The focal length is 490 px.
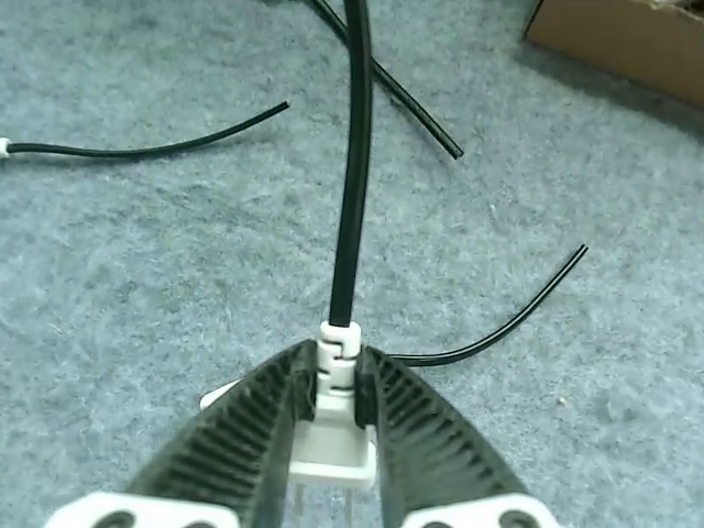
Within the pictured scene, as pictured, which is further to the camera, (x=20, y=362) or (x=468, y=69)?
(x=468, y=69)

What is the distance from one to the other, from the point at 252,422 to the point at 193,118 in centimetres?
19.3

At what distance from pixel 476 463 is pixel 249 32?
24.6 cm

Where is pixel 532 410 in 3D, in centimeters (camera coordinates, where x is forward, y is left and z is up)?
(21.1, -7.1, -6.2)

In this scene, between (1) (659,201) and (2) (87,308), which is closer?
(2) (87,308)

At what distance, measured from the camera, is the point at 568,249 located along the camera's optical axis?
9.24 inches

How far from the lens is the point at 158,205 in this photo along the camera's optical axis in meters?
0.229

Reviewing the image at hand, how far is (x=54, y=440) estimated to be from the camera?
198 mm

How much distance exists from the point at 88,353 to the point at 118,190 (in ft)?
0.244

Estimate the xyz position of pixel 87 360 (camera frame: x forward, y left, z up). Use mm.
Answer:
(207, 115, -40)

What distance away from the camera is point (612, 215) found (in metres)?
0.241

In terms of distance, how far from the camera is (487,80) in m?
0.260

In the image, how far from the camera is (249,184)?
234mm

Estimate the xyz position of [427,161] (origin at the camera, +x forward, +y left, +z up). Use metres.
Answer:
(0.244, -0.031, 0.051)

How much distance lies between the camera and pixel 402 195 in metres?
0.237

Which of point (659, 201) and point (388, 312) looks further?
point (659, 201)

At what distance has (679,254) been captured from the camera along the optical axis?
0.238 m

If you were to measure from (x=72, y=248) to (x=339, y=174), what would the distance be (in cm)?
12.4

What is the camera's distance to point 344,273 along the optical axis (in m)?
0.106

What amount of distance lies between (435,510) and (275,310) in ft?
0.501
